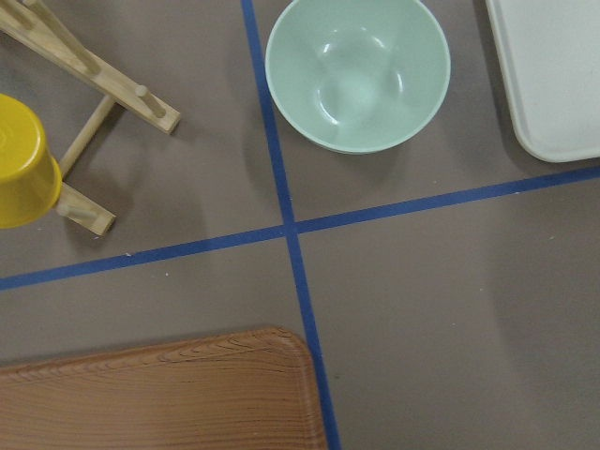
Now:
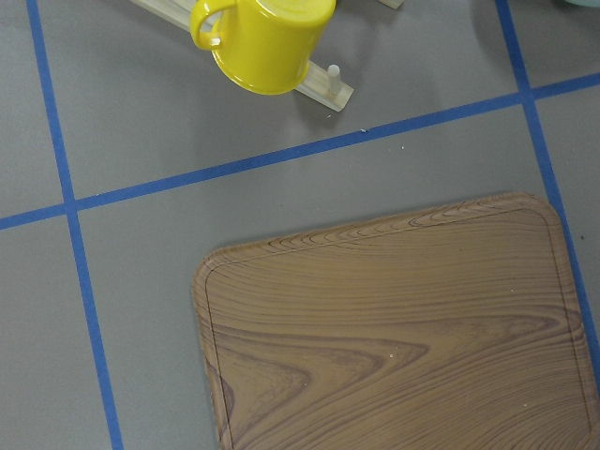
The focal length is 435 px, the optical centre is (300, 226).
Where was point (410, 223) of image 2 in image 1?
[159, 358]
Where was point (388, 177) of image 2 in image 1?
[150, 305]
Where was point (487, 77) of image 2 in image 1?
[254, 208]
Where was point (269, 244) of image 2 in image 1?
[17, 372]
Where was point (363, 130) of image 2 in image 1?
[128, 254]
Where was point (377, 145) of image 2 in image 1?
[141, 271]
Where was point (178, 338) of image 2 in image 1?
out of view
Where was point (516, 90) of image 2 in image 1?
[281, 223]
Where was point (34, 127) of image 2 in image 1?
out of view
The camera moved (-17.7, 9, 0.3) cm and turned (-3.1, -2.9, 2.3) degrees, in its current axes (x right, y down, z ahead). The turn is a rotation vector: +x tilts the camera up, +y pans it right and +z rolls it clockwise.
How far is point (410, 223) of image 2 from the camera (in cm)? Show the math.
In image 1: (159, 358)
Lens distortion: small
With the camera's turn undone = (159, 358) rotated by (3.1, 2.9, -2.3) degrees = (190, 336)
Disparity in x = 190 - 410 = -220 px
Pixels from centre = 190 - 300 = -110 px
Depth = (focal length × move right - pixels from centre × move ahead) / disparity = (435 × (-17.7) - (-110) × 0.3) / (-220) = (-7699.5 - (-33)) / (-220) = -7666.5 / (-220) = 34.8 cm
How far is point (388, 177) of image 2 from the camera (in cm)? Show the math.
In image 1: (150, 305)
Lens distortion: small
With the camera's turn undone = (150, 305) rotated by (3.1, 2.9, -2.3) degrees = (178, 285)
Disparity in x = 178 - 388 = -210 px
Pixels from centre = 178 - 300 = -122 px
Depth = (focal length × move right - pixels from centre × move ahead) / disparity = (435 × (-17.7) - (-122) × 0.3) / (-210) = (-7699.5 - (-36.6)) / (-210) = -7662.9 / (-210) = 36.5 cm
